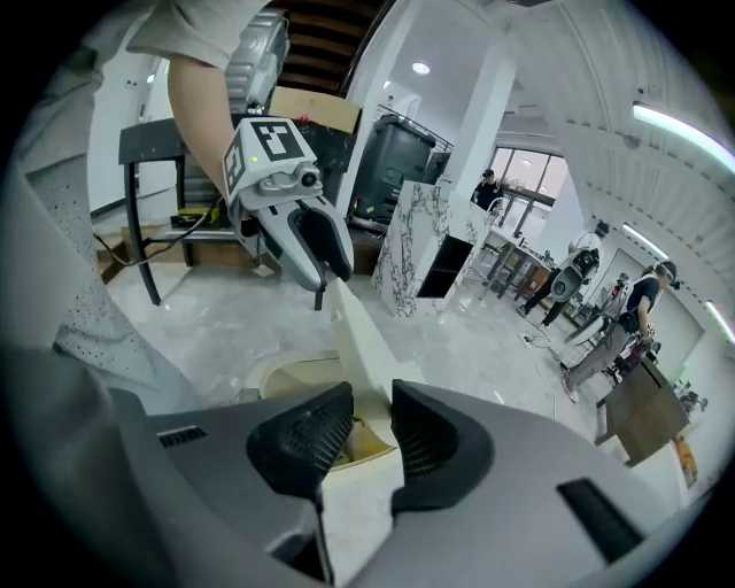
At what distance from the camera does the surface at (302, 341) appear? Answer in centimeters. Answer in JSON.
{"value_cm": 79.7}
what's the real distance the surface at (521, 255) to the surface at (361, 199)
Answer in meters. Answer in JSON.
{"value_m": 2.290}
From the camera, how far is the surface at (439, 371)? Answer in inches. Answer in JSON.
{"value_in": 34.9}
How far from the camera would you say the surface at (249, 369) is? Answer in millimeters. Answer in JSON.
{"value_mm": 595}
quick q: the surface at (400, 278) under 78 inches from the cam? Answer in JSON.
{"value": true}
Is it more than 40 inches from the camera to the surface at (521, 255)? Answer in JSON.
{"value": true}
